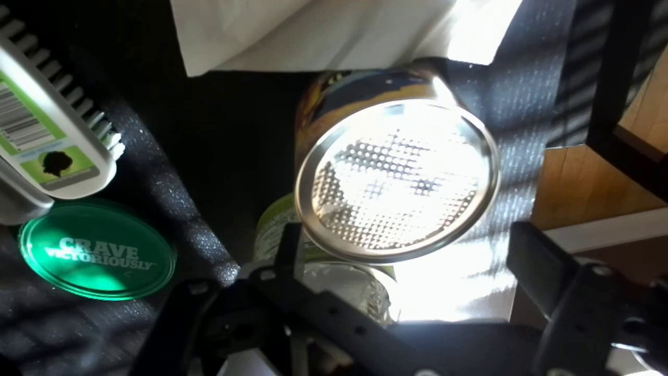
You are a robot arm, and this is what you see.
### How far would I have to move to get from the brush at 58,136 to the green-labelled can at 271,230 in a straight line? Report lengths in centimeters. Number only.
10.9

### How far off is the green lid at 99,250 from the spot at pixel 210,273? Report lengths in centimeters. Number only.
7.0

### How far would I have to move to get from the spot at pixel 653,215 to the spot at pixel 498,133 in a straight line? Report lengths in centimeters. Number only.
158.0

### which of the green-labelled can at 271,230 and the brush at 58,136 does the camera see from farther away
green-labelled can

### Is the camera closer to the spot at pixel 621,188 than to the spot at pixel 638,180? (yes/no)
no

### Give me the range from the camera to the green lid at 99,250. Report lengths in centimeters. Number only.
24.1

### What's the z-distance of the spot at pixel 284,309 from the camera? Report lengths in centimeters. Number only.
9.5

